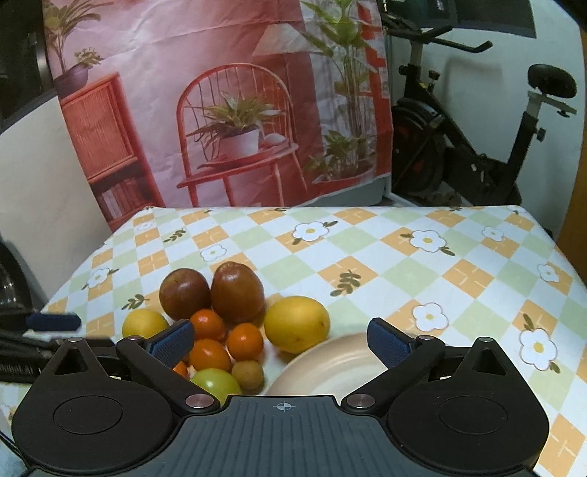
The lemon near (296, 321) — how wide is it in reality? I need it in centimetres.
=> approx. 6cm
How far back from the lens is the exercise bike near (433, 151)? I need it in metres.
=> approx. 1.05m
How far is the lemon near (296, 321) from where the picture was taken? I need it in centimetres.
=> approx. 23cm
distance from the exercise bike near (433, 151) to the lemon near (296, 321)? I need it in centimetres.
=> approx. 120cm
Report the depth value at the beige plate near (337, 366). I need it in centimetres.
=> approx. 23cm
